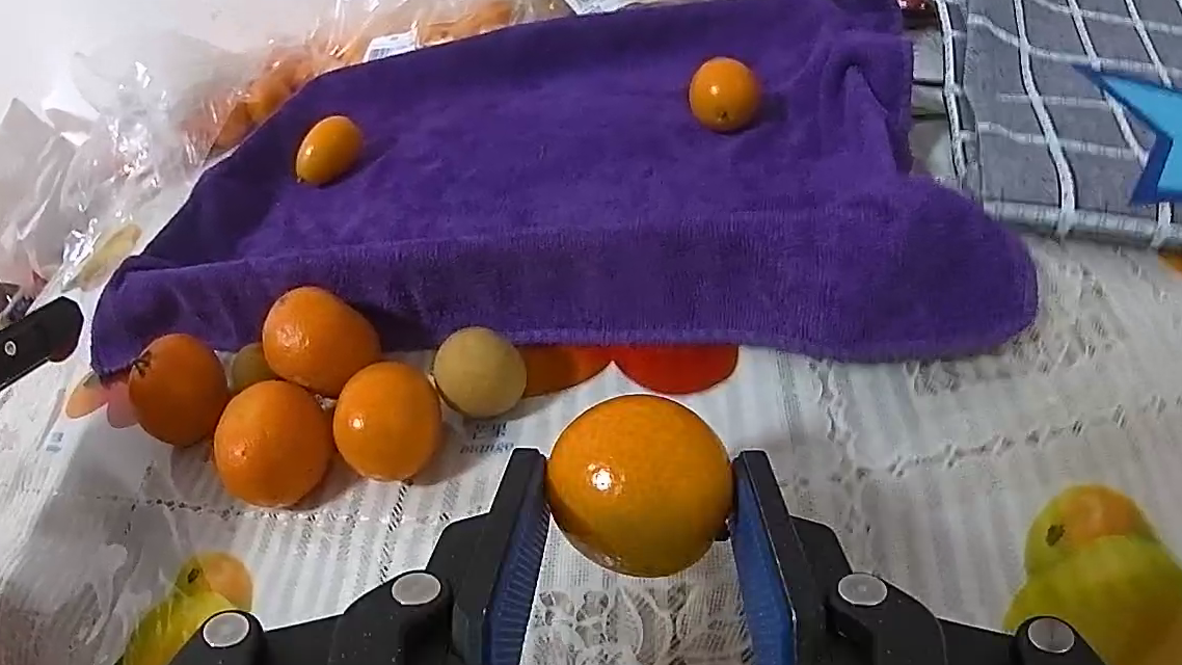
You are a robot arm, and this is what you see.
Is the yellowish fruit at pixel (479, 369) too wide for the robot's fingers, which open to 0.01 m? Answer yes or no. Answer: yes
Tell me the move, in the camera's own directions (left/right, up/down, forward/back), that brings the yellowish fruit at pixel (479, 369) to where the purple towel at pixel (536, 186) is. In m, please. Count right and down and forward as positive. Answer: (+0.001, -0.068, +0.095)
